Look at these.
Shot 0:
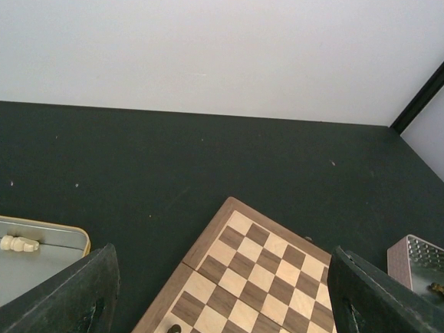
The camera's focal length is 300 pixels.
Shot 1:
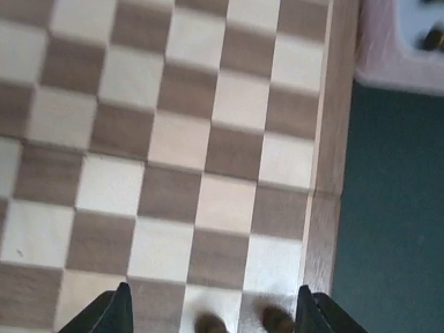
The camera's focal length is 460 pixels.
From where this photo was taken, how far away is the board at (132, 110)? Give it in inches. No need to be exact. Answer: 9 in
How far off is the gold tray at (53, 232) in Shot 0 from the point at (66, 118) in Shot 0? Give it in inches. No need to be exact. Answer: 11 in
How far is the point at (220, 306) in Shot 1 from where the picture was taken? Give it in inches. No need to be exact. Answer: 9 in
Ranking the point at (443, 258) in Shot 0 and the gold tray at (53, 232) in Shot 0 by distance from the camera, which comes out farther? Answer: The point at (443, 258) in Shot 0
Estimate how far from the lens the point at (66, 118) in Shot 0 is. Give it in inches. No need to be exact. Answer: 22 in
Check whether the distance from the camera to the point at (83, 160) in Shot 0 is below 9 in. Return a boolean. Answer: False
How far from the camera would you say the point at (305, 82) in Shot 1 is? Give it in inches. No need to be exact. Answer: 10 in
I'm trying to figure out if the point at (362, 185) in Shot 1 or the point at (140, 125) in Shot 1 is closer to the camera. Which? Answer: The point at (140, 125) in Shot 1
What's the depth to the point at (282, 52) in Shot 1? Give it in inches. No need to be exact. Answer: 10 in
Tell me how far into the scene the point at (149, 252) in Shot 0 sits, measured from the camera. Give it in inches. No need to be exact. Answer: 16 in
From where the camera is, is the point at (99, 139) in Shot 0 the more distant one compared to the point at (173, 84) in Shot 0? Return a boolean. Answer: False
